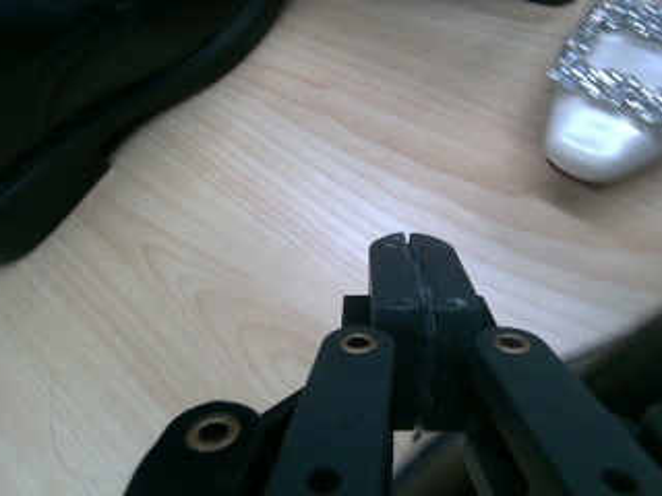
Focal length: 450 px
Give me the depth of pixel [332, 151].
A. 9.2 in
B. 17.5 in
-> A
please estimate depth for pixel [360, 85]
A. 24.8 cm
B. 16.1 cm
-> A
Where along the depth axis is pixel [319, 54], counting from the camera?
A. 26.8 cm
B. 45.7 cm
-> A
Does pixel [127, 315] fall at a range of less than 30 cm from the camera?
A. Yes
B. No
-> A
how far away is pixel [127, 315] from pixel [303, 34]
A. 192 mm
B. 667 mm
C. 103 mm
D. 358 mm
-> A
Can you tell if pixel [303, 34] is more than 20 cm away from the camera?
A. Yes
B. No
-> A
